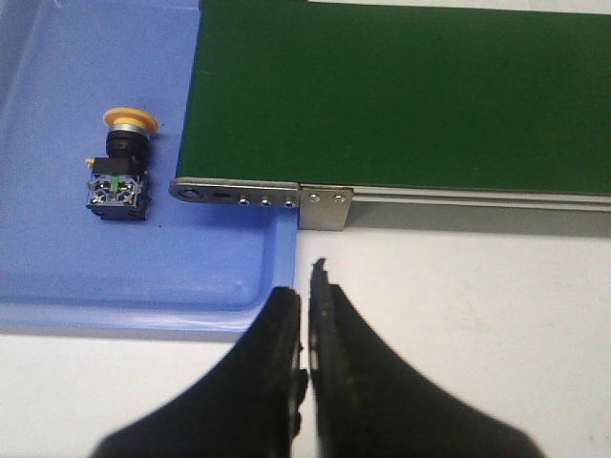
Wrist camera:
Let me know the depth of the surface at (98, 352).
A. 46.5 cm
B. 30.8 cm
B. 30.8 cm
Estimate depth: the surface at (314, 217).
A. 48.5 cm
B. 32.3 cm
B. 32.3 cm
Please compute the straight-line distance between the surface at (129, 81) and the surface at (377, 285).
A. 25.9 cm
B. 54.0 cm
A. 25.9 cm
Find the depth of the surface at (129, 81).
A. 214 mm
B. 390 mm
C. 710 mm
B. 390 mm
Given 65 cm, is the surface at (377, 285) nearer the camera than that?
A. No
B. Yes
B. Yes
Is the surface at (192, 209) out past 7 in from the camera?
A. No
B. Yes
B. Yes
